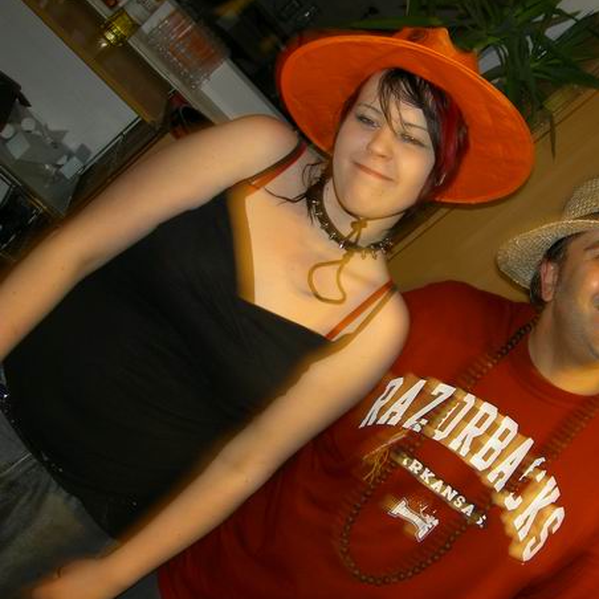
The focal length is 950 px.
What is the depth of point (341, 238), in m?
1.170
